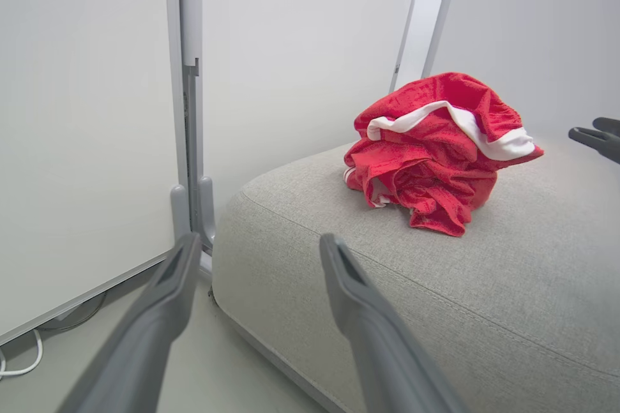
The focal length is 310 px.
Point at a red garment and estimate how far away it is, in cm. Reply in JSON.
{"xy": [442, 133], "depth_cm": 35.5}
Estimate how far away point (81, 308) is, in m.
0.685
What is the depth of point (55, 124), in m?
0.479
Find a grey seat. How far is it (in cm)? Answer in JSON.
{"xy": [521, 297], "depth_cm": 29.5}
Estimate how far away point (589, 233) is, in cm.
38.5
